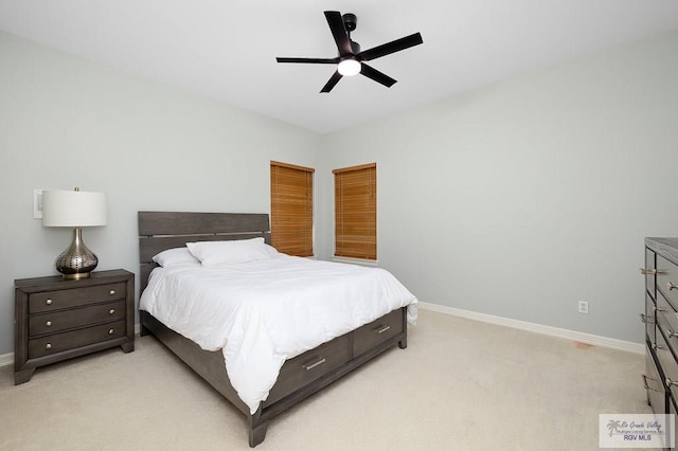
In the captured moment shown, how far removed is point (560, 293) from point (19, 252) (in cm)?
466

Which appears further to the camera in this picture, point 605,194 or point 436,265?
point 436,265

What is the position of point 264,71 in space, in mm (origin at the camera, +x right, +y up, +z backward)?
(-719, 1483, -2908)

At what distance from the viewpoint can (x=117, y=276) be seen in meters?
2.48

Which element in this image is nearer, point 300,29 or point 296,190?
point 300,29

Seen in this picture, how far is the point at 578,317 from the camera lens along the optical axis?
9.06ft

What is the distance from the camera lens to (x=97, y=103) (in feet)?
9.02

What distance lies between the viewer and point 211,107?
3.52m

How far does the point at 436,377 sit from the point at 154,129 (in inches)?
135

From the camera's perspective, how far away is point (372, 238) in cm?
435

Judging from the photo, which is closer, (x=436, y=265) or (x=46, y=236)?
(x=46, y=236)

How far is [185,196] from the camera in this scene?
3340 millimetres

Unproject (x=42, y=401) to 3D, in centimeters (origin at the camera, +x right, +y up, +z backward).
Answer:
(-181, -108, -185)

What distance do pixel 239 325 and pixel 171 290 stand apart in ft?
3.62

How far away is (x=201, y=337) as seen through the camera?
1830mm

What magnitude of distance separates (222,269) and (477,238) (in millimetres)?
2665

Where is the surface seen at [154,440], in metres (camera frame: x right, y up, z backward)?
(-0.93, -1.08, -1.52)

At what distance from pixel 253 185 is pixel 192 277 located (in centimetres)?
192

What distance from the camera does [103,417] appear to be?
1.70 metres

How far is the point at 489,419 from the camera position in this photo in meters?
1.67

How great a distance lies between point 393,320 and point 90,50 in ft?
11.2

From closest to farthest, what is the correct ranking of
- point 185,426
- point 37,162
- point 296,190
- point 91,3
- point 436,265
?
point 185,426
point 91,3
point 37,162
point 436,265
point 296,190

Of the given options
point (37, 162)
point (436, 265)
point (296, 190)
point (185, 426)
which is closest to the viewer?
point (185, 426)
